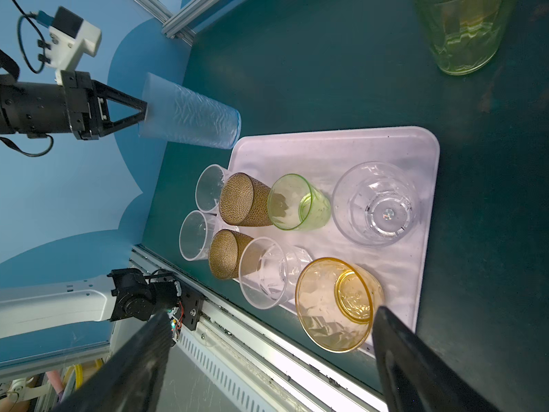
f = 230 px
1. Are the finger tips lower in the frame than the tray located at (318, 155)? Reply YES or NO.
YES
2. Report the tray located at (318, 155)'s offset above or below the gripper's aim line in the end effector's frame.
down by 4.0 centimeters
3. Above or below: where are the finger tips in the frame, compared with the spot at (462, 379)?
above
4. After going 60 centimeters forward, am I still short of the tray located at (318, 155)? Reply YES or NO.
NO
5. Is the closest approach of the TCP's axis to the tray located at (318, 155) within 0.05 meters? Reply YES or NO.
NO
